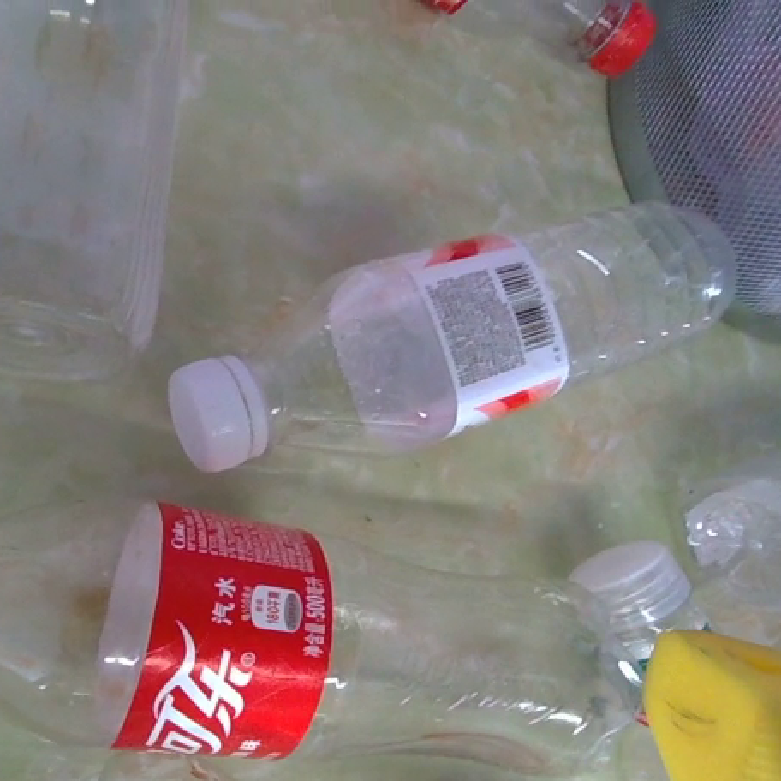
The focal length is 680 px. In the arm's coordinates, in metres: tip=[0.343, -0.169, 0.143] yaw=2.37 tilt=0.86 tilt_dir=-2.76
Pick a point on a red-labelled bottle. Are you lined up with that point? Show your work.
Red-labelled bottle: pixel (218, 660)
Where the gripper would land, going straight down: (186, 604)
Offset right in the picture ≈ 0.008 m
Offset up in the picture ≈ -0.012 m
Picture right, in the arm's axes = (cos(yaw), sin(yaw)) = (cos(2.37), sin(2.37)) = (-0.717, 0.697)
Picture up, in the arm's axes = (-sin(yaw), cos(yaw)) = (-0.697, -0.717)
Move = offset right * picture right + offset up * picture up = 0.008 * (-0.717, 0.697) + (-0.012) * (-0.697, -0.717) = (0.003, 0.014) m
New position = tip + move = (0.343, -0.169) + (0.003, 0.014) = (0.346, -0.155) m
Length of the move = sqrt(0.003^2 + 0.014^2) = 0.014 m
Lined up (within 0.02 m)? 0.014 < 0.02, so yes
